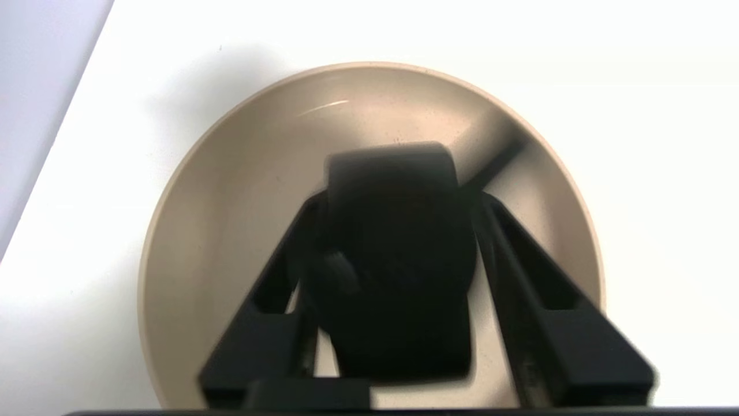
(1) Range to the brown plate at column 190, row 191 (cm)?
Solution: 19.2 cm.
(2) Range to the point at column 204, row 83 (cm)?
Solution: 23.6 cm.
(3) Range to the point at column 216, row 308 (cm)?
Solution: 20.0 cm.
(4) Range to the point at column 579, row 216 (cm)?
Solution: 16.8 cm.
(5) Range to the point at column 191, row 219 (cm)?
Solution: 19.6 cm.
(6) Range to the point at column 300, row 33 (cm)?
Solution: 23.8 cm.
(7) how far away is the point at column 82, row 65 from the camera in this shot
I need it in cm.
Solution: 24.3 cm.
